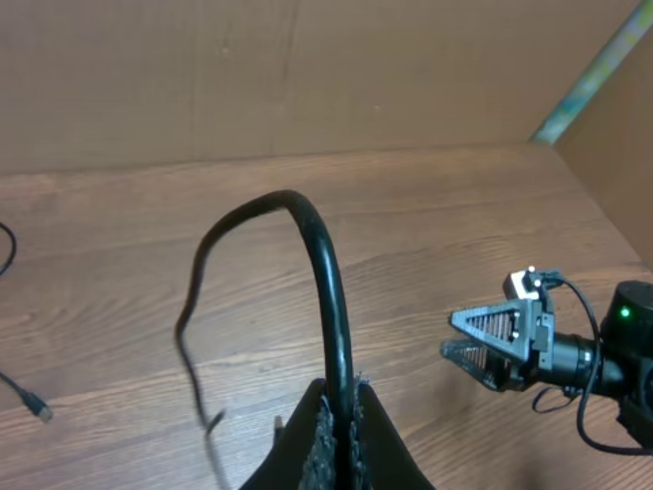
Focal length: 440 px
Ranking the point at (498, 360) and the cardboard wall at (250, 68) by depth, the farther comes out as the cardboard wall at (250, 68).
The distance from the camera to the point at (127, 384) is 22.7 in.
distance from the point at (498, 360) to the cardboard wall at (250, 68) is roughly 21.9 in
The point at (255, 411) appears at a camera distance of 23.2 in.
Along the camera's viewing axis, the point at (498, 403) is 26.5 in out.
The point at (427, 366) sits 26.9 in from the camera.
